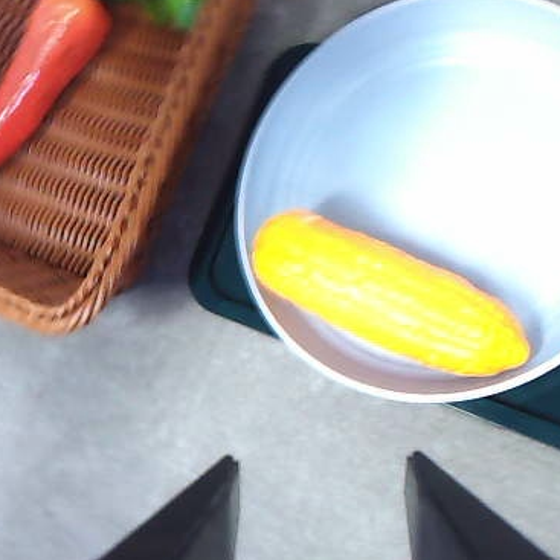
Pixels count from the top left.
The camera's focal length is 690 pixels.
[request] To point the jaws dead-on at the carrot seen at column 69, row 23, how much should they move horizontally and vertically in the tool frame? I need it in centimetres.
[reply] Left by 15 centimetres; up by 8 centimetres
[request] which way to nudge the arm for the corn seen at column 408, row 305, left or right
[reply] Right
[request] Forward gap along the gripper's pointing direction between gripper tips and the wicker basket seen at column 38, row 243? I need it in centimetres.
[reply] 30 centimetres
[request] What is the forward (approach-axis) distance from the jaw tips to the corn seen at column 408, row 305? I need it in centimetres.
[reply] 17 centimetres
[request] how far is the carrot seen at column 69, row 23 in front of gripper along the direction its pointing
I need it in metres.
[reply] 0.33 metres
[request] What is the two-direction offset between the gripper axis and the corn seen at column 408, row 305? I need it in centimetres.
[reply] Right by 4 centimetres; down by 3 centimetres
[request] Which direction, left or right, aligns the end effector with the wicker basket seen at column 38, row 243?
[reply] Left
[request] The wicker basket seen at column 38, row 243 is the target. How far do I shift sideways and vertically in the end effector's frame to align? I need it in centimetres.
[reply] Left by 17 centimetres; down by 4 centimetres
